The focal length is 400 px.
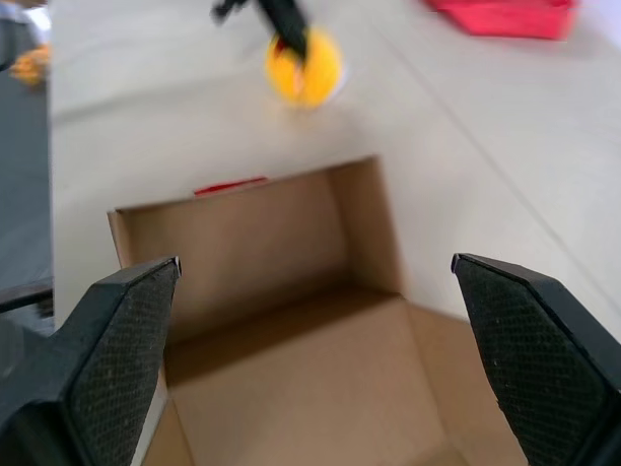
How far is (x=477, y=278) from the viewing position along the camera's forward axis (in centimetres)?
9.4

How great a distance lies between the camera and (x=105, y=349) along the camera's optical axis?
62 millimetres

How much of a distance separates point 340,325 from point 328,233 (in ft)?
0.310

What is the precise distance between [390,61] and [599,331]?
468mm

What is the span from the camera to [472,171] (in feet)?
1.270

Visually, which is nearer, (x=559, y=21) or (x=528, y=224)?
(x=528, y=224)

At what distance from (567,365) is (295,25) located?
0.315 metres

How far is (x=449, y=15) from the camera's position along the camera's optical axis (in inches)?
21.65

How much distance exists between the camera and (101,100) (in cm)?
37.3

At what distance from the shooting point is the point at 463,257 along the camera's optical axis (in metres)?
0.101

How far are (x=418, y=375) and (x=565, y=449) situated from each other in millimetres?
186

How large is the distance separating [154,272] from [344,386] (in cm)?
16.0

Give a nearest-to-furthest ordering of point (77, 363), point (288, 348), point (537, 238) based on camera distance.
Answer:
point (77, 363) < point (288, 348) < point (537, 238)

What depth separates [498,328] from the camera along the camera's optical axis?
0.273 ft

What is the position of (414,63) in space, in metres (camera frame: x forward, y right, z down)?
(0.481, 0.124, -0.202)

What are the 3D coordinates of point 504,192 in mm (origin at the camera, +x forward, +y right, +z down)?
(377, 181, -38)

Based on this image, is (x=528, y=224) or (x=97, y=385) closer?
(x=97, y=385)

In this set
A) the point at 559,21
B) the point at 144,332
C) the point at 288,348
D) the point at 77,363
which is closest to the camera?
the point at 77,363

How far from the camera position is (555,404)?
0.066 meters

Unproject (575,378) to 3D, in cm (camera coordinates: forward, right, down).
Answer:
(6.2, 4.1, 2.2)

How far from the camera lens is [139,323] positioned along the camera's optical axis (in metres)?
0.077

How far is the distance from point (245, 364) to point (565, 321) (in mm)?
146

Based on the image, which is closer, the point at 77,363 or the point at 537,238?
the point at 77,363
